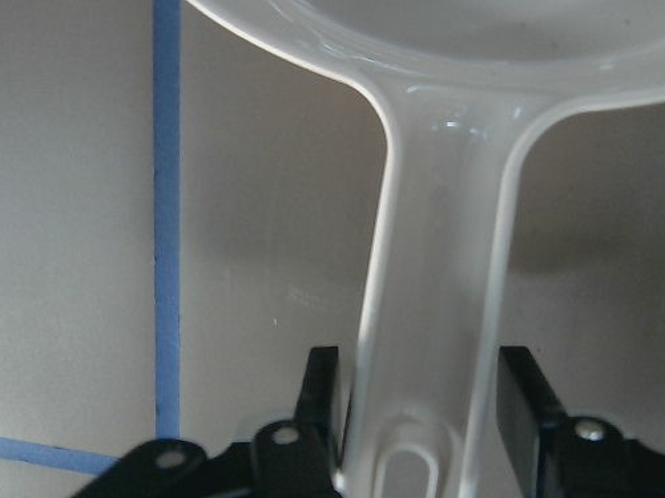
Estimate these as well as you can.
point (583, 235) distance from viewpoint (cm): 20.1
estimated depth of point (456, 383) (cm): 15.3
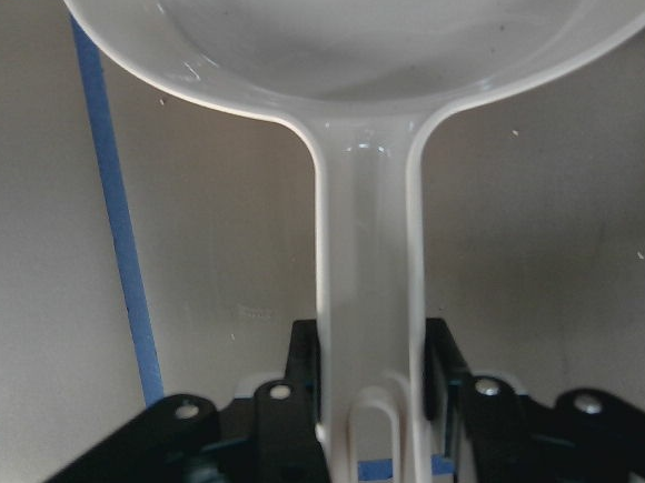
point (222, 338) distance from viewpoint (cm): 24.0
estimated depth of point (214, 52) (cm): 19.4
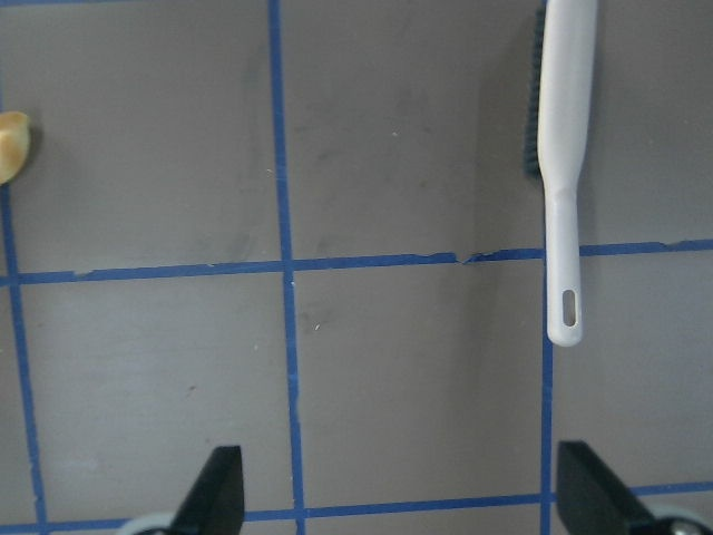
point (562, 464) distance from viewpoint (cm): 14.1
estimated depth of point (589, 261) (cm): 47.2
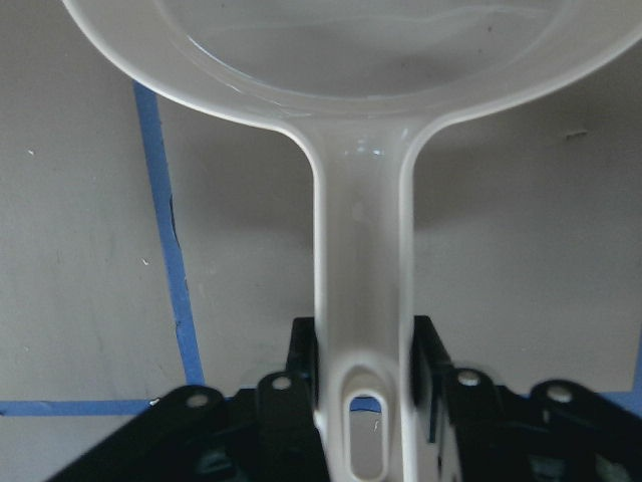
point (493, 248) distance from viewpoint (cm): 22.8
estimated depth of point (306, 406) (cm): 9.9
